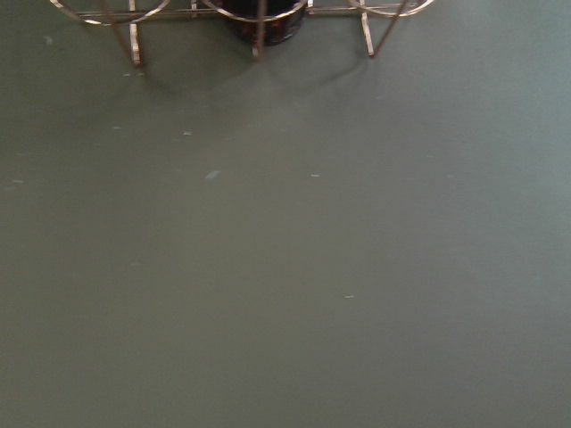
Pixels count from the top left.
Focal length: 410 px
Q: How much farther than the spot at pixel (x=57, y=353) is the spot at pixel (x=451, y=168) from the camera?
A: Approximately 2.1 inches.
